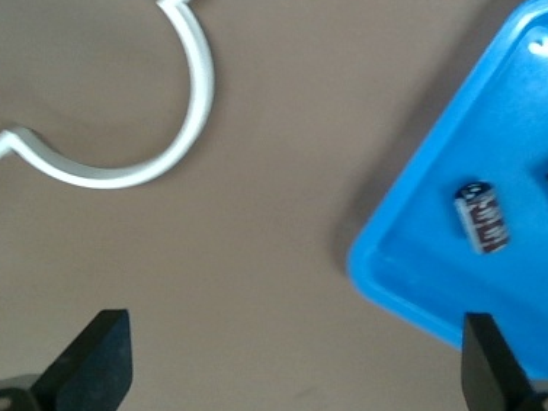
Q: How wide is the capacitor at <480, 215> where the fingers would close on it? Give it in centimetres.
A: ~2.9 cm
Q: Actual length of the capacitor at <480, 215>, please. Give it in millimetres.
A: ~52 mm
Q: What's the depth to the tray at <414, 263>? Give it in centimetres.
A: ~45.2 cm
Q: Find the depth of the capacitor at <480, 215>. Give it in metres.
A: ~0.408 m
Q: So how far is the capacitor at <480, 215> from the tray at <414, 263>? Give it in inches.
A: ~2.9 in
